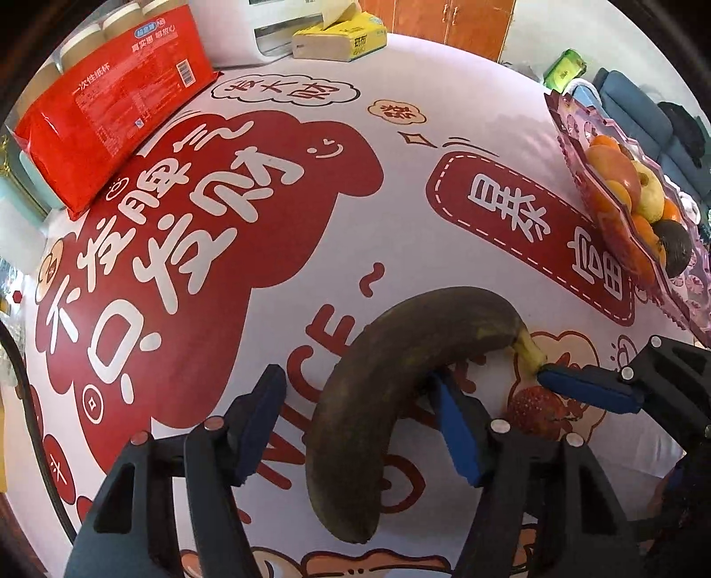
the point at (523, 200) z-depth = 17.2 cm
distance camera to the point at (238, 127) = 20.4 cm
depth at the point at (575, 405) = 11.4 cm
